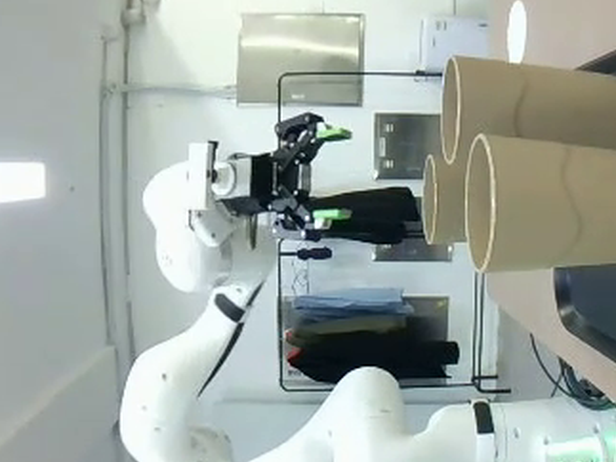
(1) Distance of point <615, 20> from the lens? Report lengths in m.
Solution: I'd say 0.558 m.
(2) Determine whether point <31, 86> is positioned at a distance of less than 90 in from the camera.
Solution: No.
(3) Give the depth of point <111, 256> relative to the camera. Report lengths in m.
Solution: 4.168 m from the camera.
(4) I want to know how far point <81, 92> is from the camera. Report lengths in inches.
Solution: Maybe 147.7 in.
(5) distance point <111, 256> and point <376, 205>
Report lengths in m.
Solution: Looks like 1.646 m.
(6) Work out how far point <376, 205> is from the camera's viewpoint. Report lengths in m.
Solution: 3.933 m from the camera.
